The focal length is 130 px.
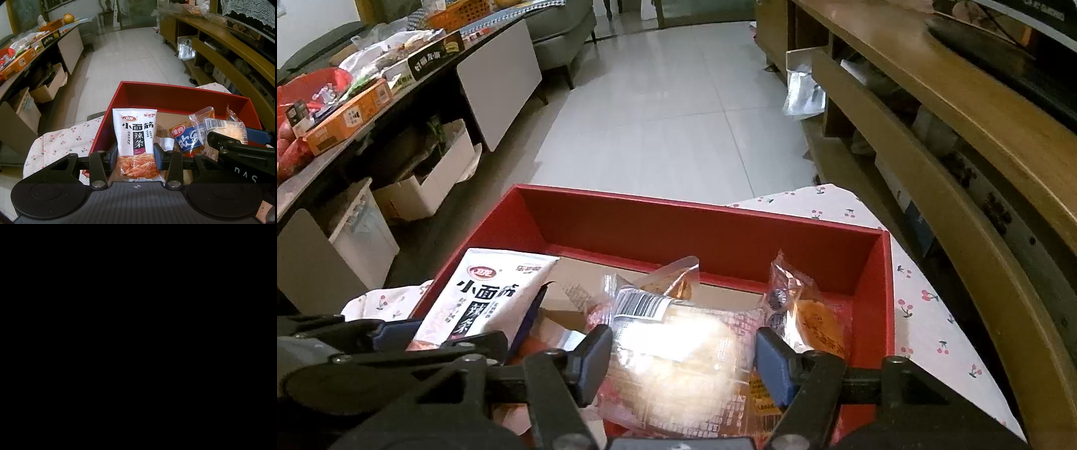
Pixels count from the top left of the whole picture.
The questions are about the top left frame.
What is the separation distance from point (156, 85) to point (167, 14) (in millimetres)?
1072

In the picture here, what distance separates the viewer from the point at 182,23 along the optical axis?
0.774 metres

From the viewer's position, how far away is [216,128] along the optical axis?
0.141m

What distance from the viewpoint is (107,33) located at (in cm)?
187.9

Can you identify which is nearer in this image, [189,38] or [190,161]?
[190,161]

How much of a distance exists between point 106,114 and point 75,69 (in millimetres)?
1107

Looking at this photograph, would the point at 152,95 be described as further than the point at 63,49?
No

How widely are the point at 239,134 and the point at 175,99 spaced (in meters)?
0.144

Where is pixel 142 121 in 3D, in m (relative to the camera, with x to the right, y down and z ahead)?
(0.007, 0.006, 0.157)

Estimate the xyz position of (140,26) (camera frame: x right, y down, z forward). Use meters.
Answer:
(0.065, -1.677, 1.996)

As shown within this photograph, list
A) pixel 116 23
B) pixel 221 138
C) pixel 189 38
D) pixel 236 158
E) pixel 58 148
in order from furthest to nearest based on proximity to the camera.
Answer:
1. pixel 116 23
2. pixel 189 38
3. pixel 58 148
4. pixel 221 138
5. pixel 236 158

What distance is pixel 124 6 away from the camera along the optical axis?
67.89 inches

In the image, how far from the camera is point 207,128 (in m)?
0.150

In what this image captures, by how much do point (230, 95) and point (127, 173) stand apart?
0.775 feet

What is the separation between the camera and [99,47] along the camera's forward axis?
54.48 inches

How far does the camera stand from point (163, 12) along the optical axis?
914mm

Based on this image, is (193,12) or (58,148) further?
(193,12)

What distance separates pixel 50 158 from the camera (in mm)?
218

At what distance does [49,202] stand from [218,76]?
0.729m

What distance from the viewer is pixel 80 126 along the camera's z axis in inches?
10.56

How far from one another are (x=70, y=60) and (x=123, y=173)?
969mm

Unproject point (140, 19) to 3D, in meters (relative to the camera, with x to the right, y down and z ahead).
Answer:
(0.052, -1.817, 1.914)

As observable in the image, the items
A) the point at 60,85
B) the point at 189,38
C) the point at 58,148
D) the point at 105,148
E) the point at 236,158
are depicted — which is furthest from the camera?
the point at 189,38
